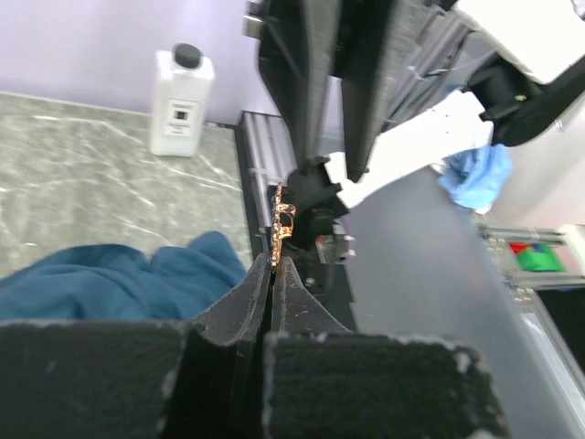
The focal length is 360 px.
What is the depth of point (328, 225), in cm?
47.9
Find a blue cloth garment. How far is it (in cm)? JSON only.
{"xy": [473, 178], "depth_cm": 77.8}
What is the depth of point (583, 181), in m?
1.413
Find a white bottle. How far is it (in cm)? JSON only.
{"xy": [186, 75], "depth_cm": 46.6}
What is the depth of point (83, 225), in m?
0.465
